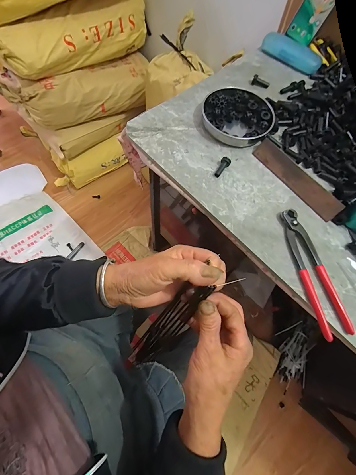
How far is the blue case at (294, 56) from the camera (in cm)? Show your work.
Endpoints: (263, 38), (319, 68)
True size ~ 15.2 cm
Apparent size = sqrt((319 - 263)**2 + (68 - 38)**2) = 64 px
Focal length ~ 230 px
Distance from the camera = focal length * true size / apparent size = 230 * 15.2 / 64 = 54.6 cm
